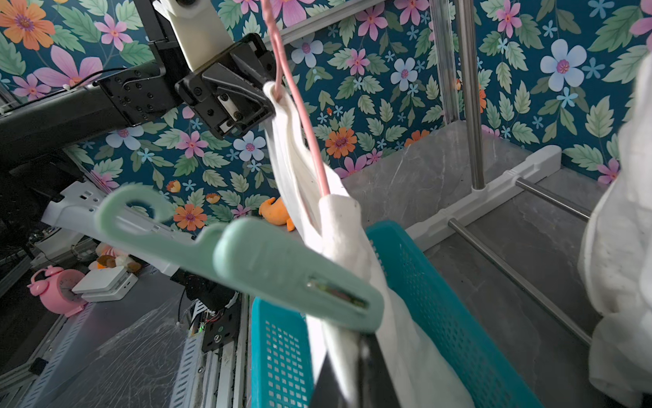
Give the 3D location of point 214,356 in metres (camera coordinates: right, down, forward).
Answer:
(-0.209, 0.268, 0.522)

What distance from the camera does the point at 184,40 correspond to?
0.785ft

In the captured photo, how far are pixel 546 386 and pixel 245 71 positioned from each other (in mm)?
463

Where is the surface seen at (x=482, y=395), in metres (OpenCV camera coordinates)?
(0.168, 0.190, 0.273)

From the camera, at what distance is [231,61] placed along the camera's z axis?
26.2 centimetres

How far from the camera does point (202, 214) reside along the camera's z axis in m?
0.86

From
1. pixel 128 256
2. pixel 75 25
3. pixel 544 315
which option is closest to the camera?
pixel 544 315

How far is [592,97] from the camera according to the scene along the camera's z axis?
41.1 centimetres

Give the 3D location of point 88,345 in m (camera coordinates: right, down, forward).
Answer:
(-0.572, 0.317, 0.696)

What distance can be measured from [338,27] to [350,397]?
77.4cm

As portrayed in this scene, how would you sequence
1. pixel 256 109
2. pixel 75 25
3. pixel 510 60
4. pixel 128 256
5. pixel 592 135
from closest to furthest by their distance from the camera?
pixel 256 109
pixel 592 135
pixel 510 60
pixel 75 25
pixel 128 256

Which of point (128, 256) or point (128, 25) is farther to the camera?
point (128, 256)

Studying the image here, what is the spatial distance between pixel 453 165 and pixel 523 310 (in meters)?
0.39

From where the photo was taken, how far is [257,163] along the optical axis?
815 mm

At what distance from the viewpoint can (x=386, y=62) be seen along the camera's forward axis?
73.7 centimetres

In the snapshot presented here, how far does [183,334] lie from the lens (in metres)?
0.60

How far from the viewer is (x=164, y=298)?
71.6 centimetres

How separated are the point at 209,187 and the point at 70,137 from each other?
1.551ft

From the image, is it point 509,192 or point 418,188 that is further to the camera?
point 418,188

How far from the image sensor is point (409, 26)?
698 millimetres

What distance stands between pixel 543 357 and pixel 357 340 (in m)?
0.38

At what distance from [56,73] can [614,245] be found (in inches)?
40.00
